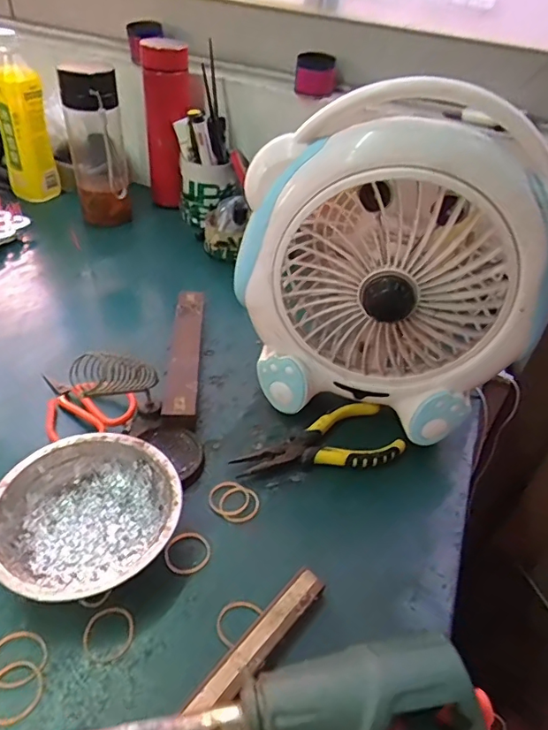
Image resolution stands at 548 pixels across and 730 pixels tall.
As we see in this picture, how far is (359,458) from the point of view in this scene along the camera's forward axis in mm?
431

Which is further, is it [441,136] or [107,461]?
[107,461]

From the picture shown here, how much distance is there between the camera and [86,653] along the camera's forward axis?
312 mm

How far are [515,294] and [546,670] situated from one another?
29.48 inches

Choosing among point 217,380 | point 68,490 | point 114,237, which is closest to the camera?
point 68,490

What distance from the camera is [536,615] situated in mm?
830

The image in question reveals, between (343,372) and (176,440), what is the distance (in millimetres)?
161

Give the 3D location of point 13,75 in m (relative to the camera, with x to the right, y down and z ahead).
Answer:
(-0.338, -0.376, 0.648)

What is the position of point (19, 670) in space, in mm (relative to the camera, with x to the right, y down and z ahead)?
(-154, 184, 300)

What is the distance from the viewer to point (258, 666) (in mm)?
301

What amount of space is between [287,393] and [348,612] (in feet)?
0.613

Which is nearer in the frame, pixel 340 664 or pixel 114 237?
pixel 340 664

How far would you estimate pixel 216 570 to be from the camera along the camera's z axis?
359 millimetres

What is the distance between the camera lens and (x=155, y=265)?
31.13 inches

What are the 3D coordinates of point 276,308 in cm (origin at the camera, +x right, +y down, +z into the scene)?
(0.2, -4.8, 42.7)

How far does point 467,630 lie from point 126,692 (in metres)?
0.782

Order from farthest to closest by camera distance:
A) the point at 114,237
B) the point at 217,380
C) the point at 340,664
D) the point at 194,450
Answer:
the point at 114,237, the point at 217,380, the point at 194,450, the point at 340,664

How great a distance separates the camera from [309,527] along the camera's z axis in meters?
0.392

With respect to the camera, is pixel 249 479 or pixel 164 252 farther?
pixel 164 252

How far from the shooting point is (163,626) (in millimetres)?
327

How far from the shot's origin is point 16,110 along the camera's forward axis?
667 millimetres

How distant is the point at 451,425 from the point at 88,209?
56.8cm

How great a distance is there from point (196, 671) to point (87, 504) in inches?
5.77
